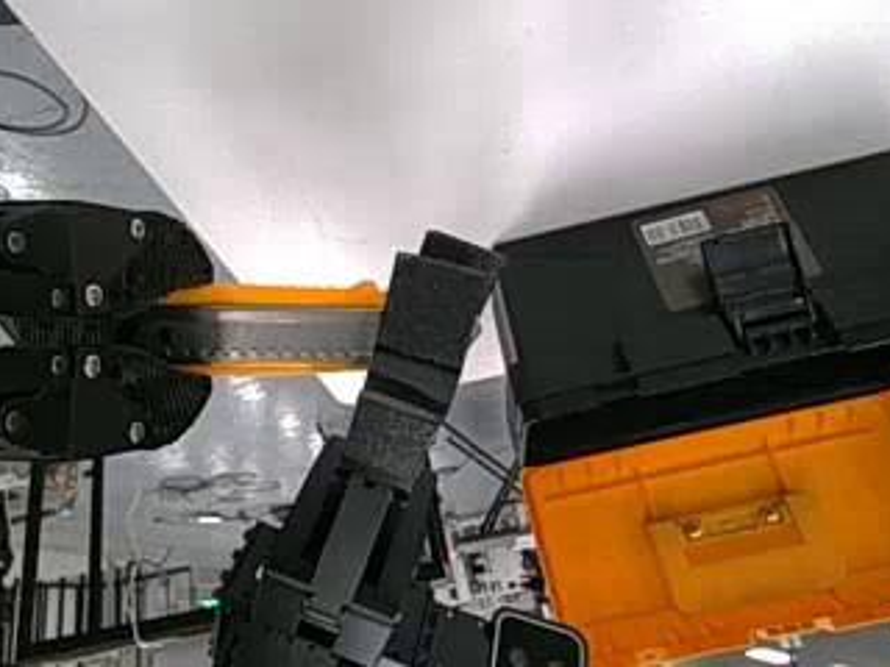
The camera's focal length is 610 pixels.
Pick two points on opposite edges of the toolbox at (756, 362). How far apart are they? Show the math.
Physical span ≈ 36.1 cm
Endpoints: (724, 192), (807, 628)
Span in the image = √((807 − 724)² + (628 − 192)²) = 444 px
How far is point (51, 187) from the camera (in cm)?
134.9
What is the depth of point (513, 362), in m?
0.430
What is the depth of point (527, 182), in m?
0.411
